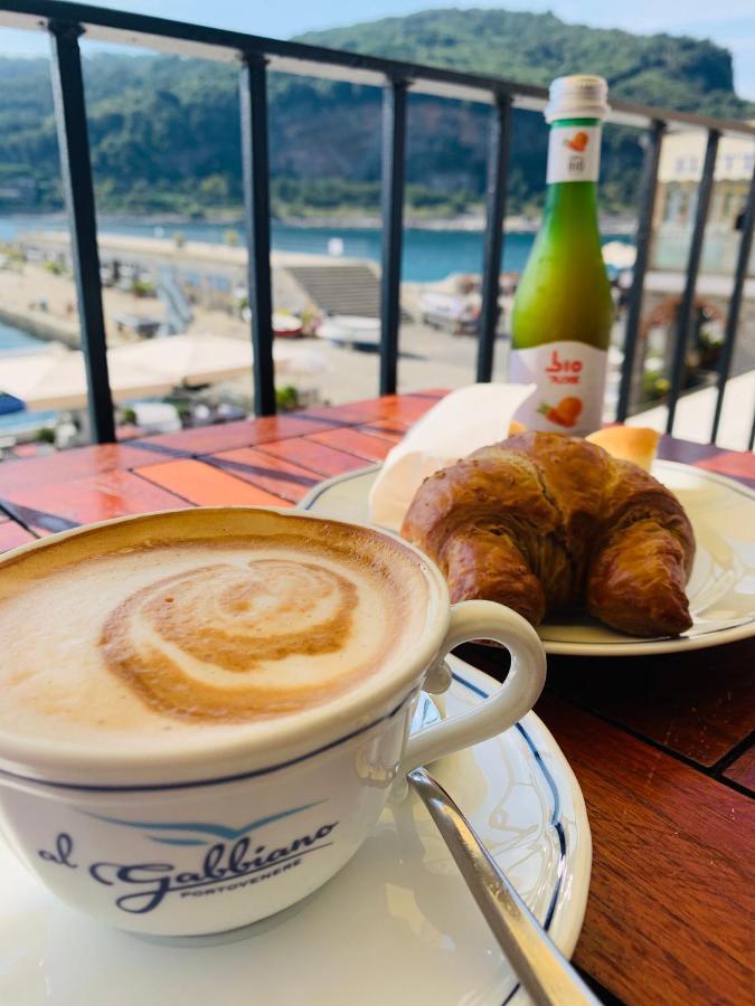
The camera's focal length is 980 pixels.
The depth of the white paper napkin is 467 mm.
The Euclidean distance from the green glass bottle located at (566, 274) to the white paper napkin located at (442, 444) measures 190 mm.
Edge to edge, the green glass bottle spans 48 mm.
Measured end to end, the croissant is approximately 110 mm.
